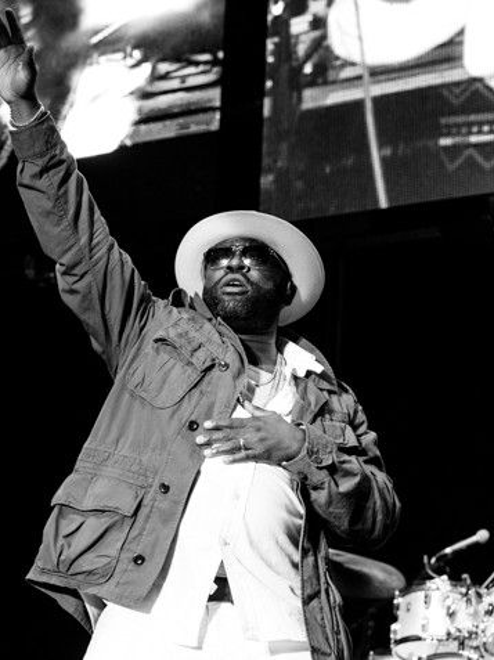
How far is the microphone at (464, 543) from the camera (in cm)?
540.6
